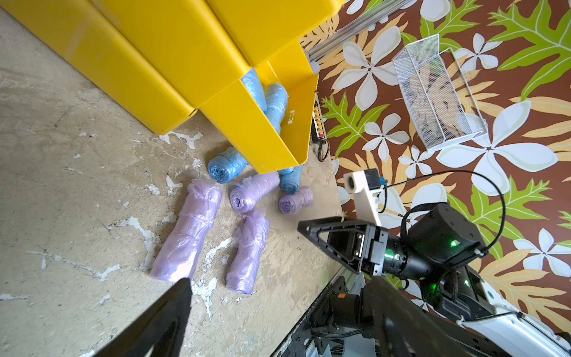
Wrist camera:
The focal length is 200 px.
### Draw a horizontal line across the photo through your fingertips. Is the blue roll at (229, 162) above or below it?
Above

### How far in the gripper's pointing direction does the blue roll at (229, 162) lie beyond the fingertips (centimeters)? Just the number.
19

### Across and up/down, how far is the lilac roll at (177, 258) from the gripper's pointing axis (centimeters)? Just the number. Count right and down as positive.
[-10, 7]

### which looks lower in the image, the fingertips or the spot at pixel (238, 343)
The spot at pixel (238, 343)

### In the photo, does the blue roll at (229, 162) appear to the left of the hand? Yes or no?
Yes

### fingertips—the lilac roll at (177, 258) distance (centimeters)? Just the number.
15

